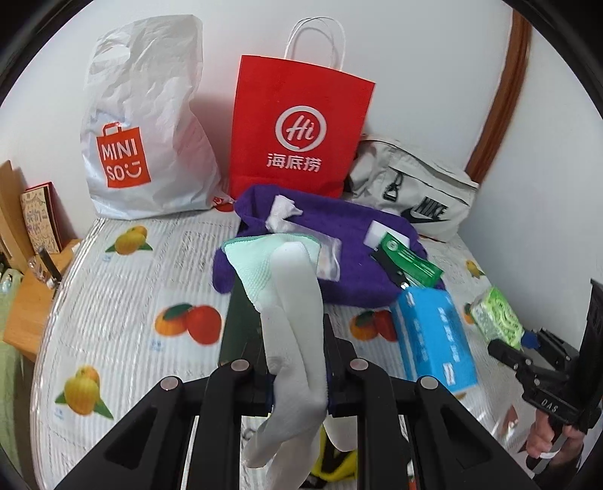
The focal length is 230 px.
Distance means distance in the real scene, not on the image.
line length the spot at pixel column 410, row 290 to the spot at pixel column 103, row 271:
440 mm
greater camera distance (the spot at pixel column 222, row 113, the spot at pixel column 133, row 326):
the spot at pixel column 222, row 113
which farther the spot at pixel column 268, row 429 vs the spot at pixel column 268, row 99:
the spot at pixel column 268, row 99
larger camera distance the spot at pixel column 364, row 68 or the spot at pixel column 103, row 271:
the spot at pixel column 364, row 68
